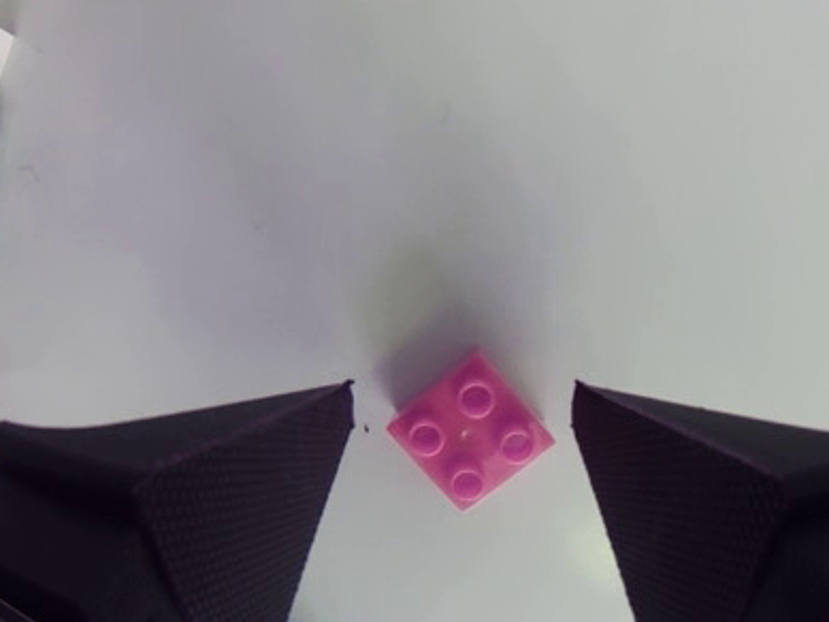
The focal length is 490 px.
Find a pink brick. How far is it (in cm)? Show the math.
Location: (467, 431)
Edges: (430, 385), (508, 479)
Size in the image = √((508 - 430)² + (479 - 385)²) = 122 px
True size ≈ 3.3 cm
Depth = focal length · true size / size in the image = 490 · 3.3 / 122 = 13.3 cm
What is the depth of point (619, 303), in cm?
13.7
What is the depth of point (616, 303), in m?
0.137
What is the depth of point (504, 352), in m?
0.136
